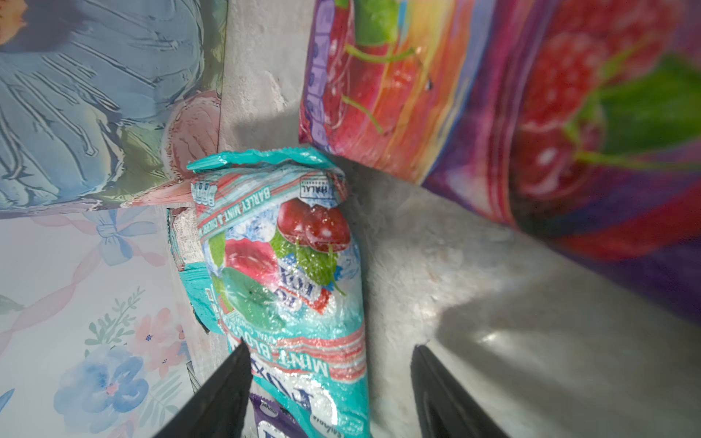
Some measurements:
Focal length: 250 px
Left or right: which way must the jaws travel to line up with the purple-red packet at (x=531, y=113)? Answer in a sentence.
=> To bring the tool in line with the purple-red packet at (x=531, y=113), nudge it right.
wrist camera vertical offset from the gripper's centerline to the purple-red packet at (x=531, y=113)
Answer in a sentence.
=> In the wrist view, the vertical jog that puts the tool tip in line with the purple-red packet at (x=531, y=113) is 8 centimetres up.
